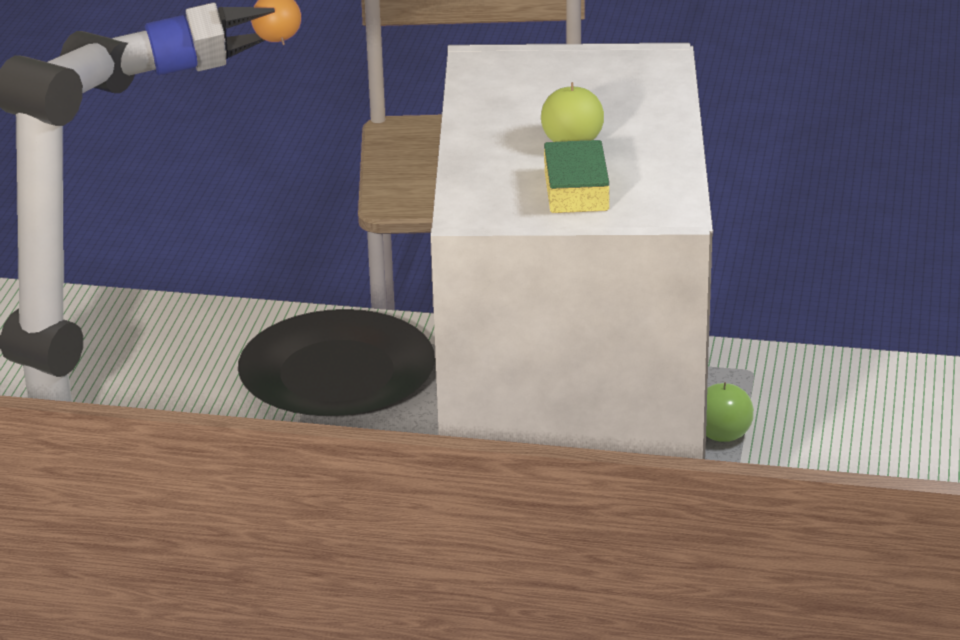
Tell me the distance from the viewpoint to the point at [292, 367].
(a) 177 cm (b) 318 cm

b

What's the 3D distance the sponge at [576, 176] to the point at [369, 362]?
(a) 97 cm (b) 64 cm (c) 147 cm

b

Are the camera and the sponge at [576, 176] separated by more than 200 cm?
(a) No (b) Yes

b

Please tell me the depth of the point at [678, 275] as seen from the camera.
(a) 263 cm (b) 31 cm (c) 63 cm (d) 129 cm

a

Are the camera and the plate at [336, 362] separated by more than 100 cm?
(a) No (b) Yes

b

How far does the camera sit from the point at [303, 411]?
(a) 307 cm (b) 148 cm (c) 637 cm

a

How much further from the camera does the point at [731, 328] appear to be than the point at [369, 362]?
(a) 88 cm (b) 170 cm (c) 24 cm (d) 46 cm

b

